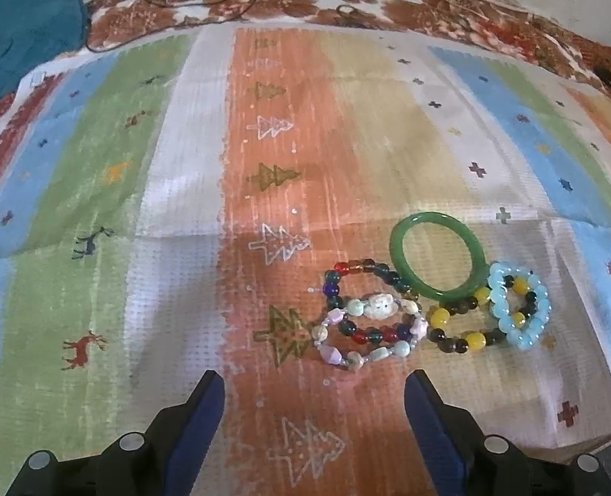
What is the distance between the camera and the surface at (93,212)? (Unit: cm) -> Approx. 24.1 cm.
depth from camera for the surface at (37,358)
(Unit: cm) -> Approx. 17.1 cm.
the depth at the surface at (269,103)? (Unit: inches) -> Approx. 13.0 in.
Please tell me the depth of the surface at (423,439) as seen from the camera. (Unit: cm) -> Approx. 8.4 cm.
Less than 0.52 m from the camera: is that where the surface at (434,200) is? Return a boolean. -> True
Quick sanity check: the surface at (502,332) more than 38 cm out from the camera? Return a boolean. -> False
